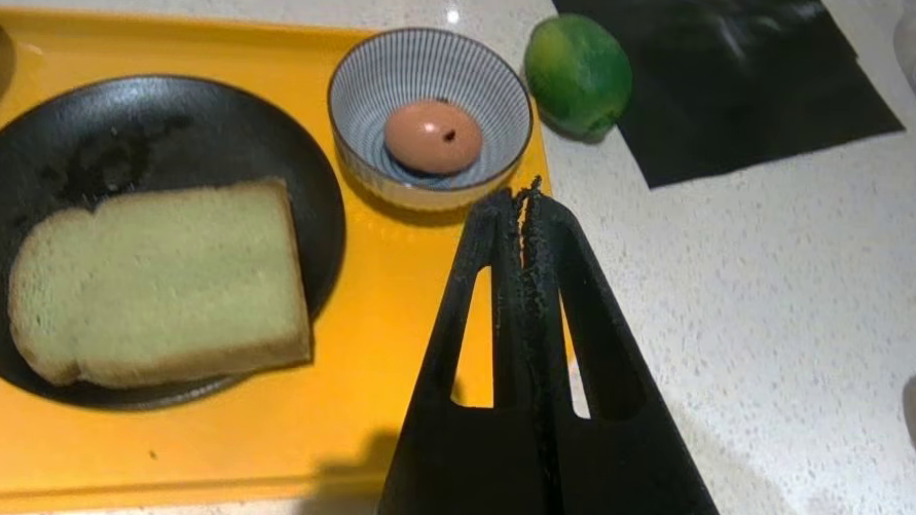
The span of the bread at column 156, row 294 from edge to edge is 13.5cm.
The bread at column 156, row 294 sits 31.9cm from the camera.
